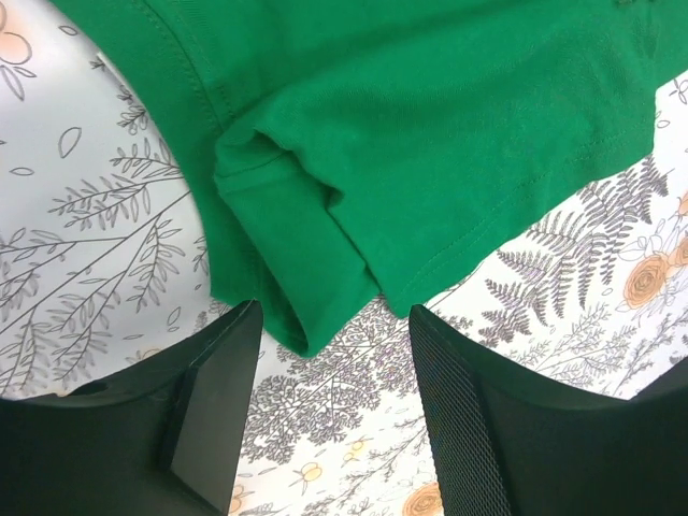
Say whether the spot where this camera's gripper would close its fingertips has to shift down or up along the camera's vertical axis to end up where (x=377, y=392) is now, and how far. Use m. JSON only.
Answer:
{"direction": "down", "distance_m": 0.055}

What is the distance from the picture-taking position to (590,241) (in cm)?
25.0

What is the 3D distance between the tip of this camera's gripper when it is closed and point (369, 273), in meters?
0.042

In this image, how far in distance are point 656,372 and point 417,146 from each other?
31.6 centimetres

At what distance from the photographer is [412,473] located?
27.5 centimetres

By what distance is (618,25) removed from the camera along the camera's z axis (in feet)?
0.599

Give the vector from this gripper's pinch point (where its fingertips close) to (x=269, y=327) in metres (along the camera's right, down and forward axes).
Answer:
(-0.028, 0.011, 0.037)

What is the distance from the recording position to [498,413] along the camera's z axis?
0.067 m

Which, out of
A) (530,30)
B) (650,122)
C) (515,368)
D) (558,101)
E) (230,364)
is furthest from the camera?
(650,122)

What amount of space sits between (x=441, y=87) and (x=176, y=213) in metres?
0.111

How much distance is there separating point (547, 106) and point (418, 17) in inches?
2.88

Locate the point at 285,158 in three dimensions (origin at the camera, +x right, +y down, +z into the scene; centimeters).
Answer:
(-1.8, -3.6, 14.9)

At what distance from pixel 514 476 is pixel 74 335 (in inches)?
6.51

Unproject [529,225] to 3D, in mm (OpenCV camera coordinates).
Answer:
(97, -18, 209)

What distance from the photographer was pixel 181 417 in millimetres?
77

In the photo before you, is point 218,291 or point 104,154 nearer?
point 104,154

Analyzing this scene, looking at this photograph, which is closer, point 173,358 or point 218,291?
point 173,358

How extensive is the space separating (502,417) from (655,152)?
25.2 cm

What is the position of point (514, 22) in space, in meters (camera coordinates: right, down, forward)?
(0.069, -0.092, 0.160)

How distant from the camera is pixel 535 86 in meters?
0.179

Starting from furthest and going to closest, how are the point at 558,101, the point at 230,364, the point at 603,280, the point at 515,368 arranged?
the point at 603,280
the point at 558,101
the point at 230,364
the point at 515,368

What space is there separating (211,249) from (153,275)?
2.5cm

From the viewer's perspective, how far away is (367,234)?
0.176 meters

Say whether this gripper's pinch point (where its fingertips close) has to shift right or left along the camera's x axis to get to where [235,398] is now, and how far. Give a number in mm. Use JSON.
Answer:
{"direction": "left", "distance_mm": 26}

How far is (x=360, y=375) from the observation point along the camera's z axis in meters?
0.226

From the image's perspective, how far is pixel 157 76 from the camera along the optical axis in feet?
0.443
